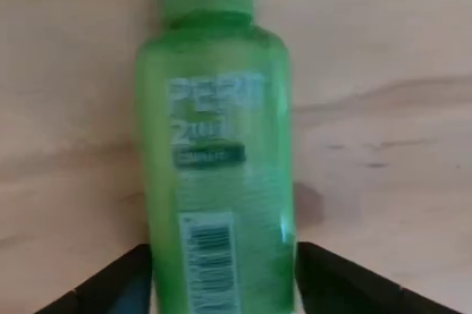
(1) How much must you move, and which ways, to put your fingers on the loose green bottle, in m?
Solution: 0.005 m left / 0.029 m up / 0.018 m back
